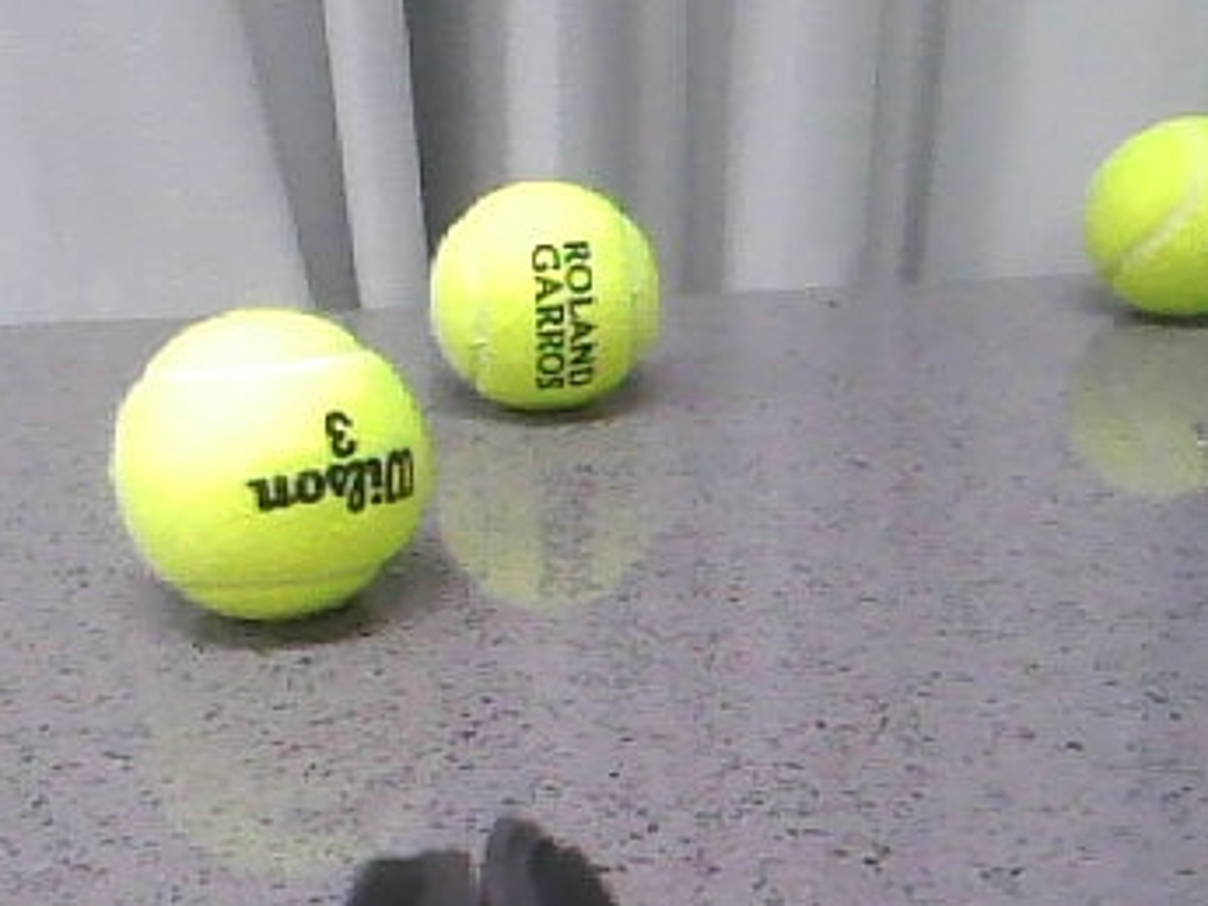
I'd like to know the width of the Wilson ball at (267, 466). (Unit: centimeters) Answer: My estimate is 6.8 cm.
